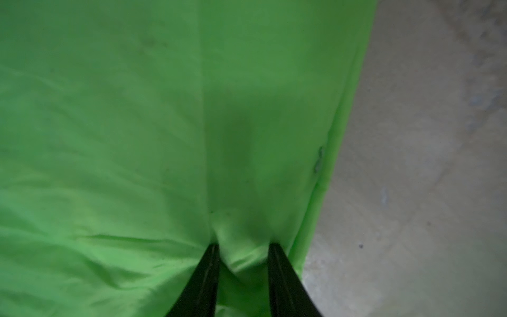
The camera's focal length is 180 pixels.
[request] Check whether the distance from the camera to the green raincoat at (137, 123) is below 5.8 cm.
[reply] no
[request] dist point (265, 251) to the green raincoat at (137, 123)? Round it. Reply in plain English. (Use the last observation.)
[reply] Close to 9 cm.
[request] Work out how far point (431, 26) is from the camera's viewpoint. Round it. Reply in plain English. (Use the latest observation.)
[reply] About 7 cm.
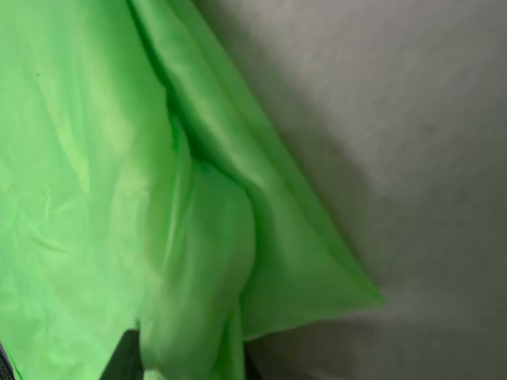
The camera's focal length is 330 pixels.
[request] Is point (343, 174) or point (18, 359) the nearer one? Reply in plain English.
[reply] Point (343, 174) is the nearer one.
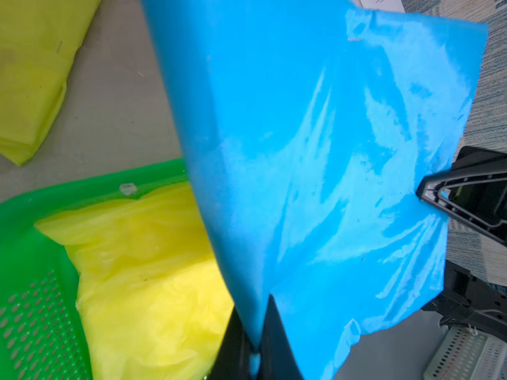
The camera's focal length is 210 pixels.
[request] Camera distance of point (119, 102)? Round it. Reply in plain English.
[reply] I'd estimate 25 cm.
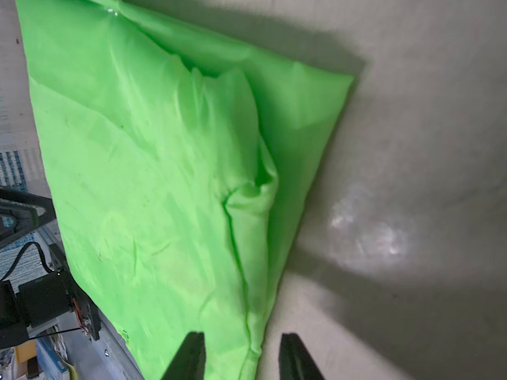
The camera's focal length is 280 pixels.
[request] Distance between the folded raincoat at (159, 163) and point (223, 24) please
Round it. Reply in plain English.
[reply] Just about 5 cm.
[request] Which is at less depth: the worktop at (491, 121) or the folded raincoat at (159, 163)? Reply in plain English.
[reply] The worktop is nearer.
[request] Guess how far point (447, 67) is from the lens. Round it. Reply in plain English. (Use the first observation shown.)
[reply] Its depth is about 7 cm.
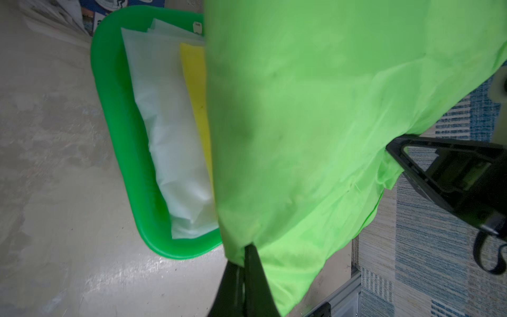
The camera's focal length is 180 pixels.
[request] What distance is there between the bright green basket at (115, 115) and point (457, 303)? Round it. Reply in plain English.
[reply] roughly 85 cm
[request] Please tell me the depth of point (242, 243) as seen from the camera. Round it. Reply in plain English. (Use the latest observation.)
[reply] Point (242, 243) sits about 9 cm away.
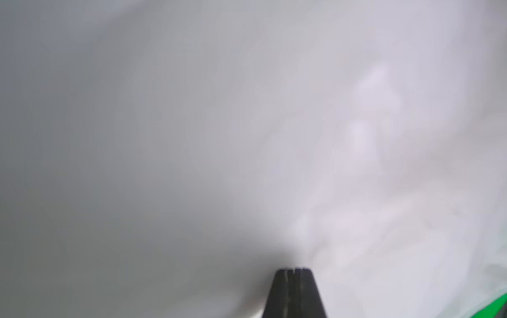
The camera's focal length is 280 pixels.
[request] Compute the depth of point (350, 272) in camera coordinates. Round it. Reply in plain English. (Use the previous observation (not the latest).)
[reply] Maybe 61 cm.
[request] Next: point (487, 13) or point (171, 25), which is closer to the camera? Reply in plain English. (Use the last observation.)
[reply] The closer one is point (171, 25).
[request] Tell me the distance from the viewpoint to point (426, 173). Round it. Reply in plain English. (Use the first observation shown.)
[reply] Roughly 8 cm from the viewpoint.
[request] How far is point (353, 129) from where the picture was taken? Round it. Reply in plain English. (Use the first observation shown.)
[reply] I'd estimate 8 cm.
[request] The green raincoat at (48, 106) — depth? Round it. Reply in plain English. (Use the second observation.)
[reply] Its depth is about 8 cm.
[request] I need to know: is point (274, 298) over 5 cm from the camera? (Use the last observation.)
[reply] yes
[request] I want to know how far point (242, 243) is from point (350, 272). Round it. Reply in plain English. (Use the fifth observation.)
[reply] 72 cm
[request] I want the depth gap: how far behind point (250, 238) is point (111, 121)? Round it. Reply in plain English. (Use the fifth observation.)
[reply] Roughly 8 cm farther from the camera.
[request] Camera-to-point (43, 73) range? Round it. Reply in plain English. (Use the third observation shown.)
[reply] Its depth is about 20 cm.
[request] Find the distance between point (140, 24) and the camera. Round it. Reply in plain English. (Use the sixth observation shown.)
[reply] Maybe 7 cm.
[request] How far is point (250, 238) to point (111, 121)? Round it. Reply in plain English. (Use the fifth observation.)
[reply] Just about 16 cm.
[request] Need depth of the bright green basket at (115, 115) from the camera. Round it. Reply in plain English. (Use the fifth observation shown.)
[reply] About 17 cm.
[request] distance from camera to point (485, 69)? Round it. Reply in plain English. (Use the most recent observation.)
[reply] The depth is 11 cm.
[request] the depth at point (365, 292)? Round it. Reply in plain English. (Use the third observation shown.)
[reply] That's 15 cm.
